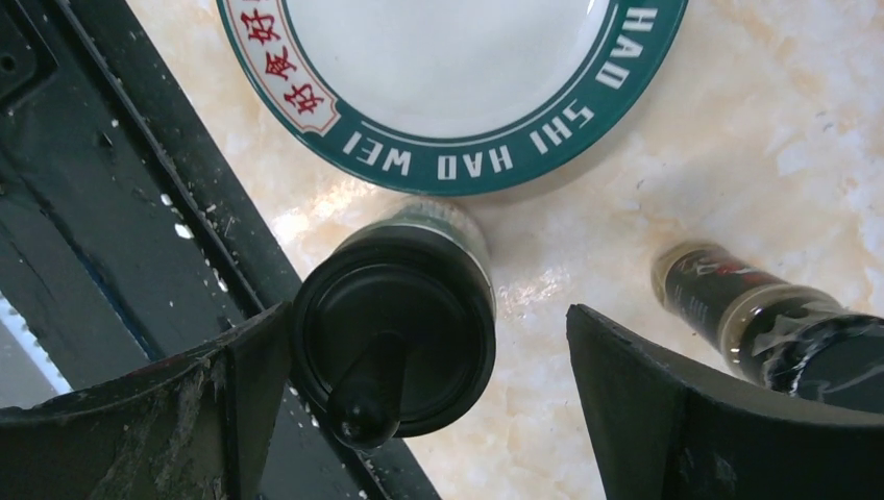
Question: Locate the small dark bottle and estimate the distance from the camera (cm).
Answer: (771, 323), 14.1cm

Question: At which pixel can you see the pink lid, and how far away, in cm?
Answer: not in view

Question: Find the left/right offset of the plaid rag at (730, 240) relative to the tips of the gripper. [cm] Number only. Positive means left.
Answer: plaid rag not visible

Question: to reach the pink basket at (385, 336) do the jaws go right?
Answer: not in this picture

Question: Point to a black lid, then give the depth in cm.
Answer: (394, 344), 11.9cm

